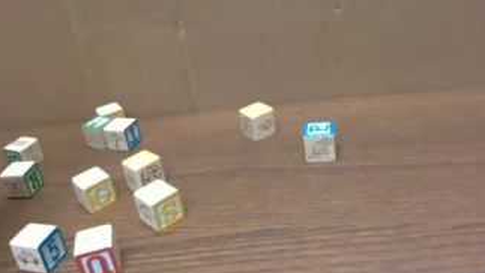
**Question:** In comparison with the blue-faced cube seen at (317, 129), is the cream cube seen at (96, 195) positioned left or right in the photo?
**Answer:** left

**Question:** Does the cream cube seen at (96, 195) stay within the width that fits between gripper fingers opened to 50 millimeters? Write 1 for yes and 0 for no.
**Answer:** 1

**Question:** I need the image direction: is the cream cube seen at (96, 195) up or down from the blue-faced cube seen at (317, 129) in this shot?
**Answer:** down

